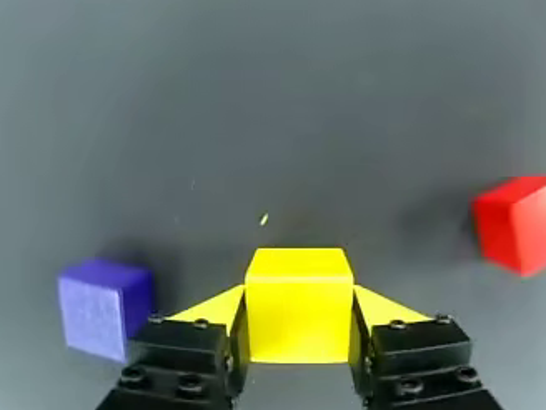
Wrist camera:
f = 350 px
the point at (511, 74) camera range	12.4 cm
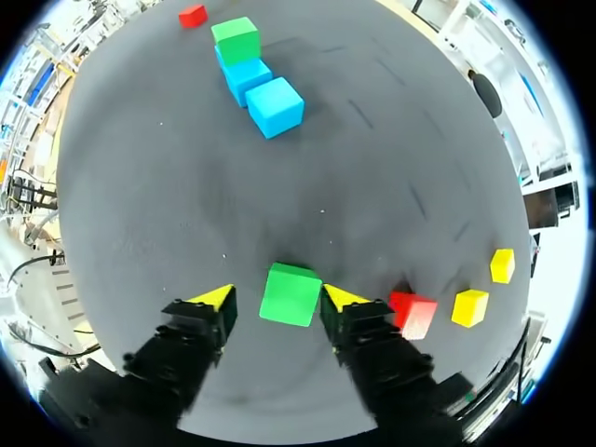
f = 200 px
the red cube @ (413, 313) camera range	10.0 cm
